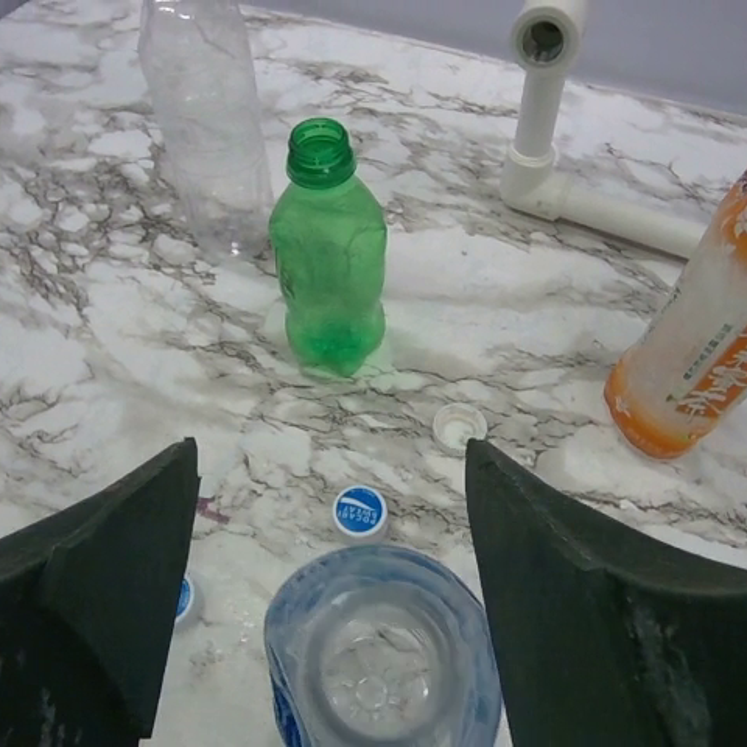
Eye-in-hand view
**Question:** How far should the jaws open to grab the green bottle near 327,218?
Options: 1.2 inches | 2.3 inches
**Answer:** 2.3 inches

